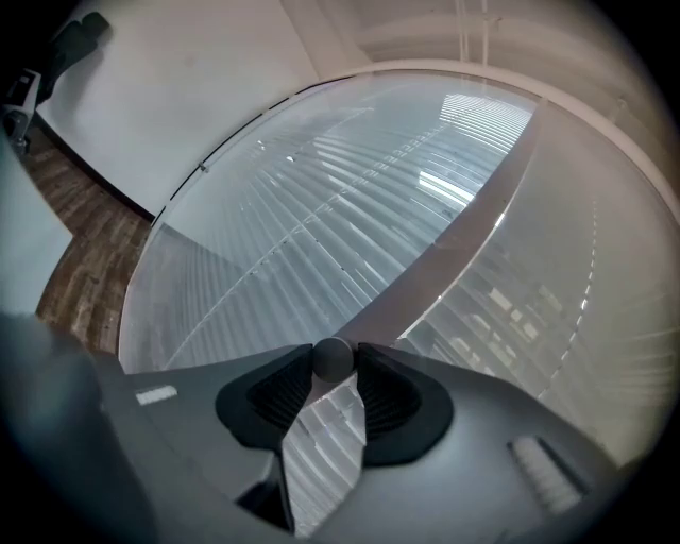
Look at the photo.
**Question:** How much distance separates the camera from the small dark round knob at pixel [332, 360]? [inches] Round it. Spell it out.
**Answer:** Four inches.

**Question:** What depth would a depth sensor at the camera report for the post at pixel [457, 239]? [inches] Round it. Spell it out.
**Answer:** Five inches.

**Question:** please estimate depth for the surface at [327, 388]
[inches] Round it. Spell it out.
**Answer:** Five inches.

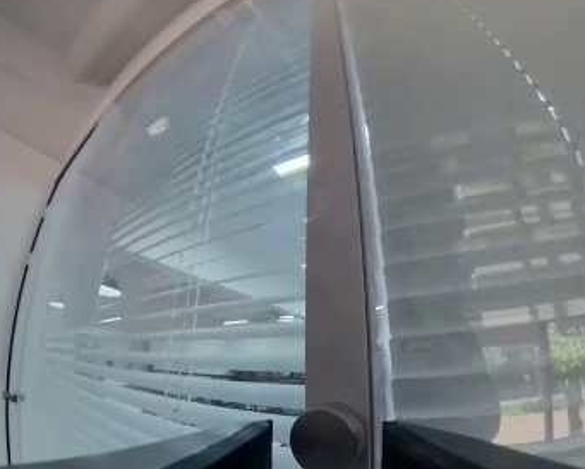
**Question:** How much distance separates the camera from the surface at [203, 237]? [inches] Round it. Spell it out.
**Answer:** Eleven inches.

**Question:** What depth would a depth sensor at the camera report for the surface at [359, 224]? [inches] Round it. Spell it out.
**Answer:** Six inches.

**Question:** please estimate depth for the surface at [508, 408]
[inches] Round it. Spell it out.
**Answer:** Three inches.

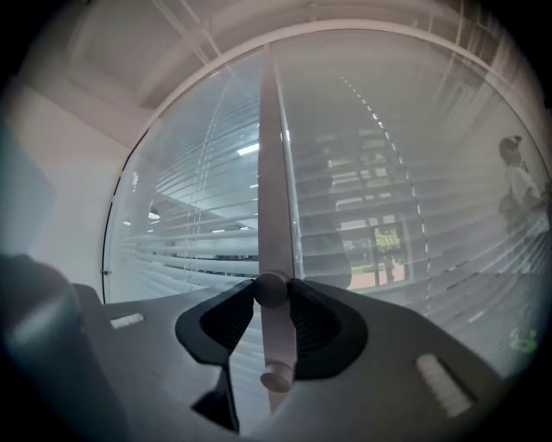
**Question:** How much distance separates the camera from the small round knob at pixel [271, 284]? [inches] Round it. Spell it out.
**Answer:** Four inches.

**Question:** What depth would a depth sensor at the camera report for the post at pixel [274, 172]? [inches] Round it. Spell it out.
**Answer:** Six inches.

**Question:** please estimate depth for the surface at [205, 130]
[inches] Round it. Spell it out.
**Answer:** Twelve inches.

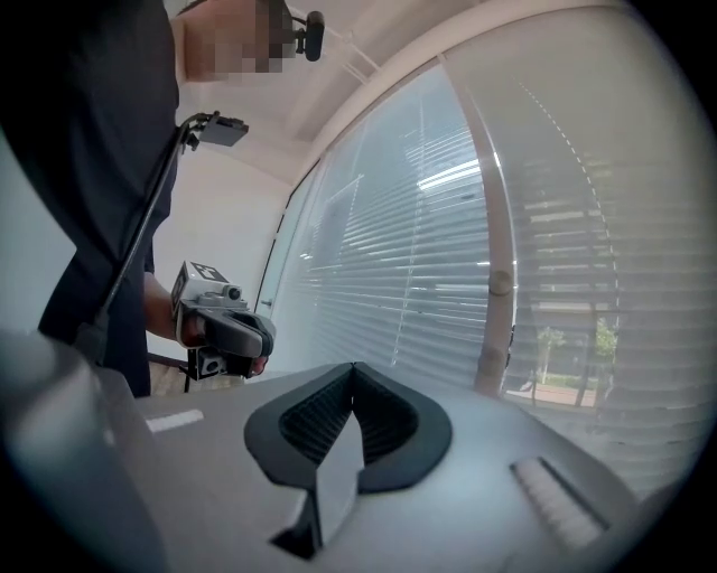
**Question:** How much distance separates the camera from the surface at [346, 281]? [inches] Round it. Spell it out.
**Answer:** Twenty inches.

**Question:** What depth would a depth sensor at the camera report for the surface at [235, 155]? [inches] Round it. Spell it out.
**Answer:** Fifty-eight inches.

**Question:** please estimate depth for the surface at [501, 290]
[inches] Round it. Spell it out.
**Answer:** Seven inches.

